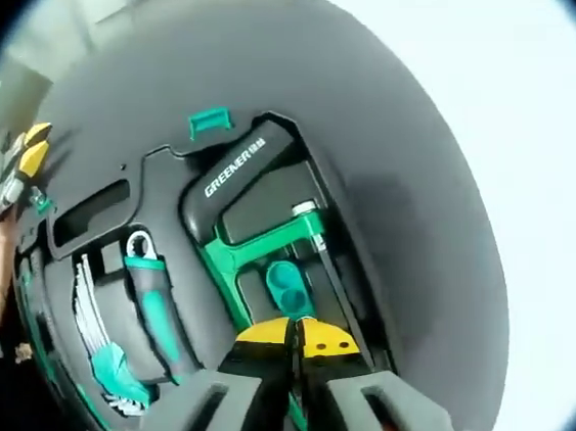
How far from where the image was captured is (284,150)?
0.466ft

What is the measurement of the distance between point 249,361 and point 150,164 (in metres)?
0.137

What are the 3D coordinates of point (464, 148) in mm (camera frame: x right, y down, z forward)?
(248, -97, 219)

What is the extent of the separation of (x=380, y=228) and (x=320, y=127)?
0.107 metres

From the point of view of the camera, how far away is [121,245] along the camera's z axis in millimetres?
116

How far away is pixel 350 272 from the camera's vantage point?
5.17 inches

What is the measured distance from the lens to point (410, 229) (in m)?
0.173

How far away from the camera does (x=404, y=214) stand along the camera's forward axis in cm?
17.6

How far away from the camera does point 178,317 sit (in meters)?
0.109

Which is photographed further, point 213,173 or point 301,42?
point 301,42

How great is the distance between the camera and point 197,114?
0.171 metres

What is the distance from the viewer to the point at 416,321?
0.149 meters

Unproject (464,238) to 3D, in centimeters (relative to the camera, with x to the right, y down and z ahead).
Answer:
(19.7, 2.5, 18.1)

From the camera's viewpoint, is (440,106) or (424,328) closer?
(424,328)

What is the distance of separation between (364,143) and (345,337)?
6.79 inches

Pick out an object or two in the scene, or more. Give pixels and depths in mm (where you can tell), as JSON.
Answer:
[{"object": "toolbox tray", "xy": [106, 196]}, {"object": "green-framed hacksaw", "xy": [271, 243], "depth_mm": 130}, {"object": "adjustable wrench", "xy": [156, 302], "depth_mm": 107}]

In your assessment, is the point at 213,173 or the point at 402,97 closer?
the point at 213,173

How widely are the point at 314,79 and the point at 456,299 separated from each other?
11.24 inches
